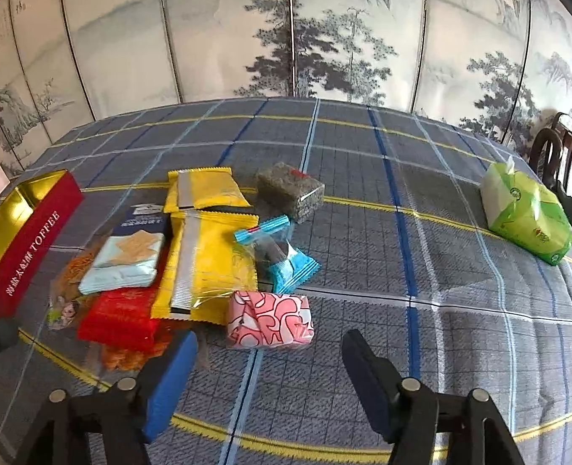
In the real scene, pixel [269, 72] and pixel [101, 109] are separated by 830 mm, point to point.
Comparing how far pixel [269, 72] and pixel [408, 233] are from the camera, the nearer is pixel [408, 233].
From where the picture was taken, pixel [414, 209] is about 248 mm away.
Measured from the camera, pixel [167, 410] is 64 mm away.
